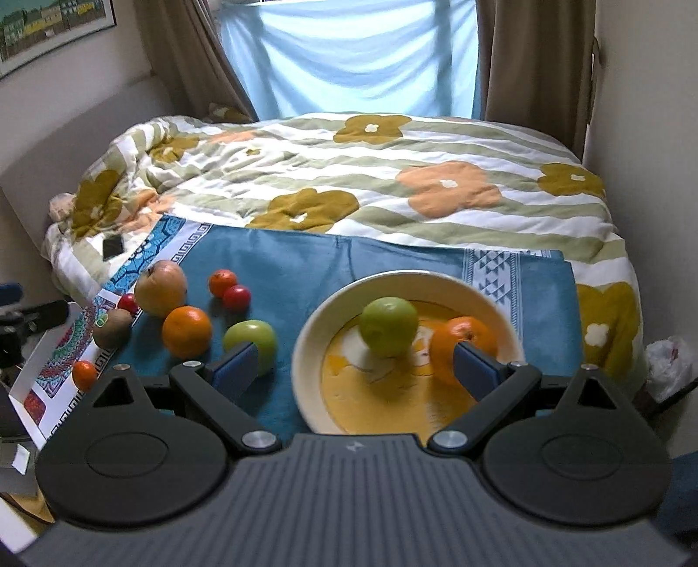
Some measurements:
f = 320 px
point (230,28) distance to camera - 1.290 m.
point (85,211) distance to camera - 0.872 m.
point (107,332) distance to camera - 0.315 m.
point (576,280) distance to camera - 0.544 m.
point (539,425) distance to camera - 0.055 m.
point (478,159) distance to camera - 0.911 m.
